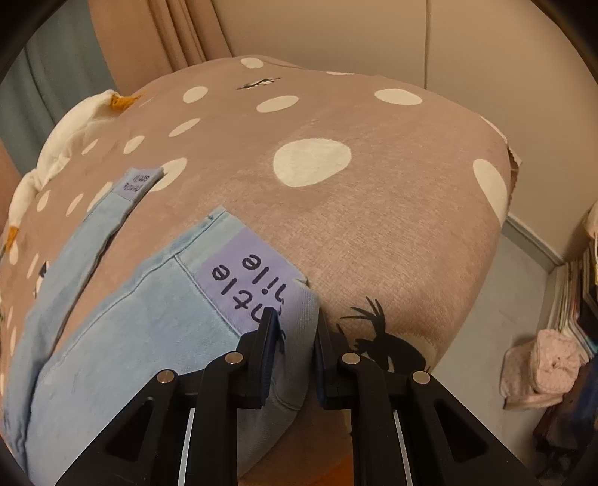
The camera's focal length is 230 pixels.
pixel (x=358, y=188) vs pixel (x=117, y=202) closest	pixel (x=358, y=188)
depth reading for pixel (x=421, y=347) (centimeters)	10.0
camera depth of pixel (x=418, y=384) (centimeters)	6.1
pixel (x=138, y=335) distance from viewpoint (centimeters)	11.5
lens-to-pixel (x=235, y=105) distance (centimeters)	32.9
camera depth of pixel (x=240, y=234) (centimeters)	14.5
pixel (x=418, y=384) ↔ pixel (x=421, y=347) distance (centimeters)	4.5
